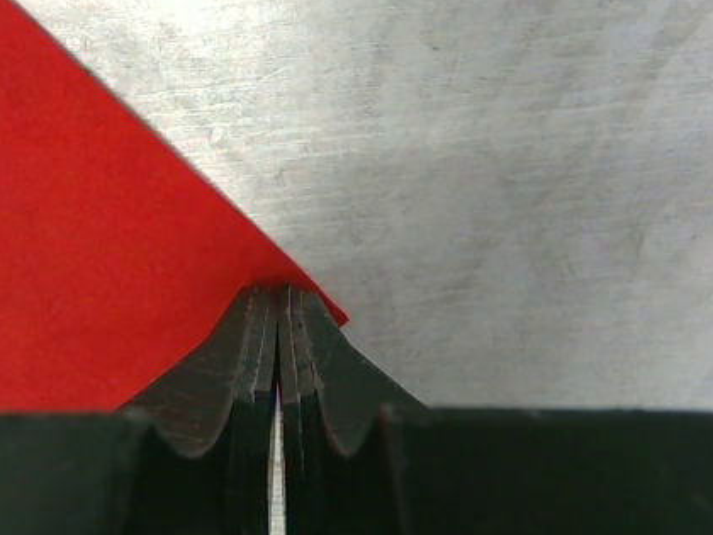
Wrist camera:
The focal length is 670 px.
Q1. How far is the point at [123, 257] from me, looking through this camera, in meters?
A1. 0.148 m.

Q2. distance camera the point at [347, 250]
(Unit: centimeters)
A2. Approximately 14.7 cm.

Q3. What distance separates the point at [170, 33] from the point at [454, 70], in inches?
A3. It comes to 2.3 in.

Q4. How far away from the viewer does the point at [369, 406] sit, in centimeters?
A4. Maybe 8.3 cm.

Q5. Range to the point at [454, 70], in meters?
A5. Roughly 0.133 m.

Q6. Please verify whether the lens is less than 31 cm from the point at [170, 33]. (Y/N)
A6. Y

